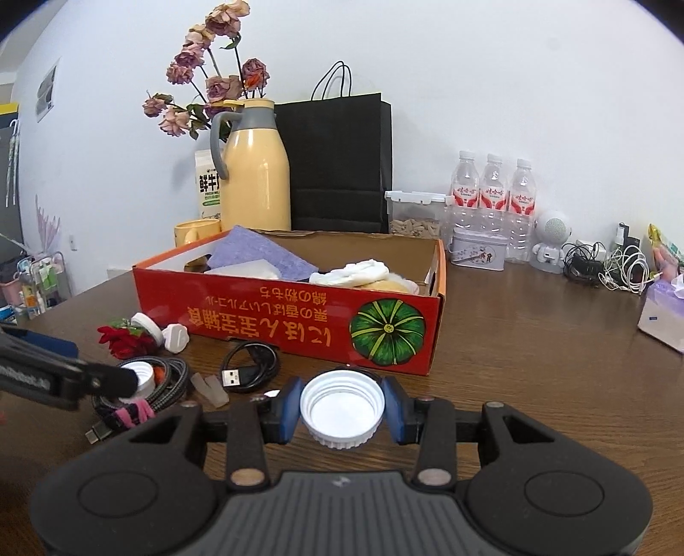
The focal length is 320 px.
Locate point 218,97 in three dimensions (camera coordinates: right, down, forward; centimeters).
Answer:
(-25.6, -43.4, 51.2)

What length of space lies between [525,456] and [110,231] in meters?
1.491

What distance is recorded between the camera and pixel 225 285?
0.271 m

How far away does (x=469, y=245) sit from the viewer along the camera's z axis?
0.551 m

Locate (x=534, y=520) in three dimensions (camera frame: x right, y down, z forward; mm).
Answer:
(34, 37, 39)

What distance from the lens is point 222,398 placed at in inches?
8.45

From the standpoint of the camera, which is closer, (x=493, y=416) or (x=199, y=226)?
(x=493, y=416)

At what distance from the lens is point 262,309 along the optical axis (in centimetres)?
27.0

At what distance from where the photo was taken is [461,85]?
0.540m

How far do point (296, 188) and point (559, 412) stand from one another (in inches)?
24.72

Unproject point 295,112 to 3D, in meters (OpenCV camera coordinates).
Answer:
(-0.103, -0.424, 0.591)

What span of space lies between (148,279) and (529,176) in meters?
0.699

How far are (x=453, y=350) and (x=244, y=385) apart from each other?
0.636 feet

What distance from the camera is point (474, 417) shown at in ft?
0.293

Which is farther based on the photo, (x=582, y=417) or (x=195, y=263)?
(x=195, y=263)

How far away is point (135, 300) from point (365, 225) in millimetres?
446

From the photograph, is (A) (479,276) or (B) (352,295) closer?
(B) (352,295)

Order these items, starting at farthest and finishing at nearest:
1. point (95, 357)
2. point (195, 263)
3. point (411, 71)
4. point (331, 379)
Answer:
1. point (411, 71)
2. point (195, 263)
3. point (95, 357)
4. point (331, 379)

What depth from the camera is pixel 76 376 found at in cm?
11.3

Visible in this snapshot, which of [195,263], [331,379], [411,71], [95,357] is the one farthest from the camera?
[411,71]

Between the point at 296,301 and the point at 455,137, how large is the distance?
1.892 feet

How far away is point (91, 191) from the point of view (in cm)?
103.0

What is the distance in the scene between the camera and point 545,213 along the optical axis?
552mm
